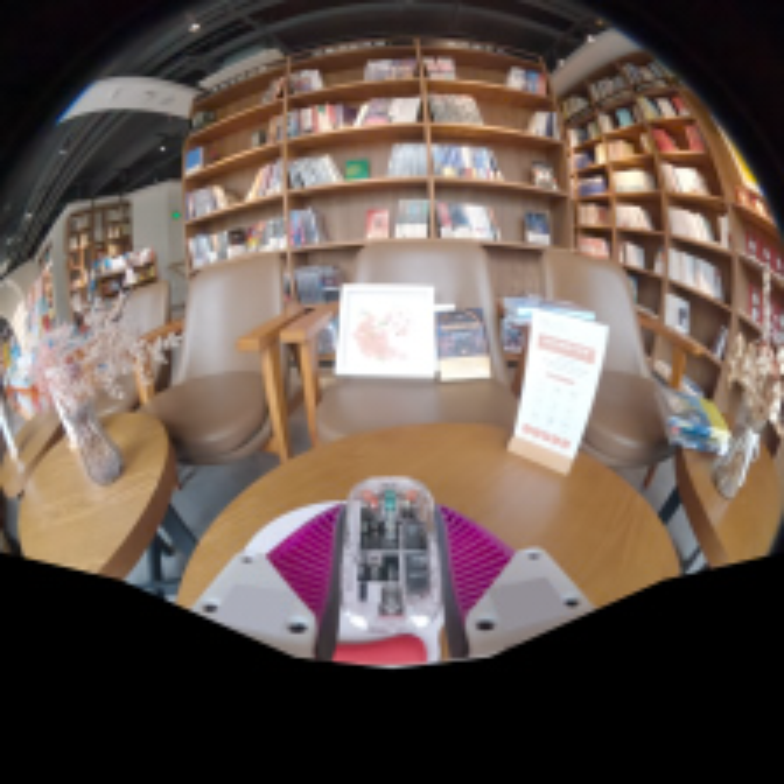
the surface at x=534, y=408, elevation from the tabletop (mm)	78
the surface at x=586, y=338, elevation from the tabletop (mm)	200
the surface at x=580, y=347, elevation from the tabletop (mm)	185
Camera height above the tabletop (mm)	299
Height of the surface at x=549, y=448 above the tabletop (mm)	24
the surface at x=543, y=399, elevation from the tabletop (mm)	97
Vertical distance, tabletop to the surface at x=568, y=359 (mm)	165
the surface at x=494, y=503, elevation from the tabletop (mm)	0
